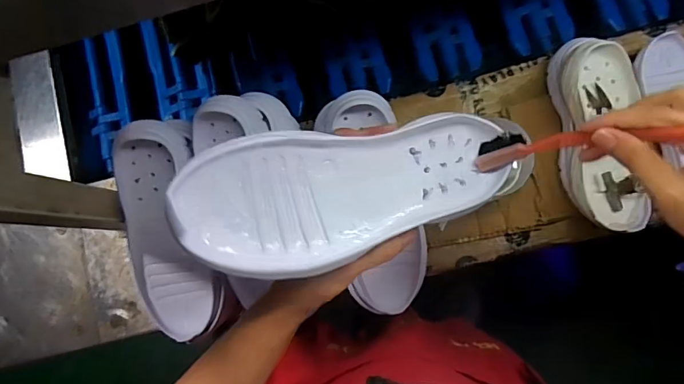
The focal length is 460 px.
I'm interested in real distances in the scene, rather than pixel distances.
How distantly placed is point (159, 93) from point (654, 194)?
2.256ft

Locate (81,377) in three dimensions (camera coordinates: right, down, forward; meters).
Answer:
(-0.881, 0.628, 1.553)

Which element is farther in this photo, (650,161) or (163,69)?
(163,69)

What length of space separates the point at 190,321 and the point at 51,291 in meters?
0.262

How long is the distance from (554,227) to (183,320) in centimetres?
49.9

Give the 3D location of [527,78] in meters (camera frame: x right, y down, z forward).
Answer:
(0.256, -0.157, 0.636)

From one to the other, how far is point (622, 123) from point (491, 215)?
12.57 inches

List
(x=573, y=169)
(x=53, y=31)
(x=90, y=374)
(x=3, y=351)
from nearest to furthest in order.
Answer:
(x=53, y=31)
(x=573, y=169)
(x=3, y=351)
(x=90, y=374)

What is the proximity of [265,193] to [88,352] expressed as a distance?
5.207ft

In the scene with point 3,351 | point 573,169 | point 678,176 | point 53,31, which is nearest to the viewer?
point 678,176

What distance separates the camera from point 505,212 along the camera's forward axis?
60.9 centimetres

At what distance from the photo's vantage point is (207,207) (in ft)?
0.950

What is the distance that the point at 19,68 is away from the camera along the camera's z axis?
68.1cm

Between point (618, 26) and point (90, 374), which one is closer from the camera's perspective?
point (618, 26)

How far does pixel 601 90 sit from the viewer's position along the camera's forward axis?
0.563m

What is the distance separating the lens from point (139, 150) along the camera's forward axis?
0.533m

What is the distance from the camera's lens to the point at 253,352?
0.361 meters

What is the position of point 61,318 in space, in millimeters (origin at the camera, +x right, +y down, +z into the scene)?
(-417, 188, 682)

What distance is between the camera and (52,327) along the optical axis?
2.245ft

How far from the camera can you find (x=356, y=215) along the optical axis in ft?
1.088

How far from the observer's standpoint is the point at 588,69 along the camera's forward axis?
1.841 feet

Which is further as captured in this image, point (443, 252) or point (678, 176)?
point (443, 252)
